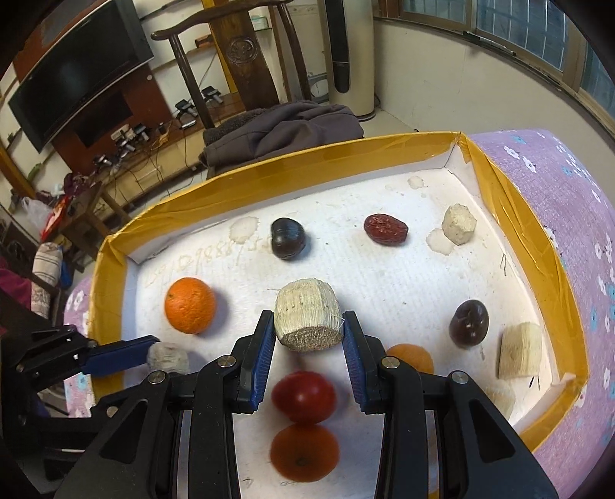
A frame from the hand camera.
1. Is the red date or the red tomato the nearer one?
The red tomato
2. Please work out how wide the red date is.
2.0 cm
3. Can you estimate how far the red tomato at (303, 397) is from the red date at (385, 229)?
10.8 cm
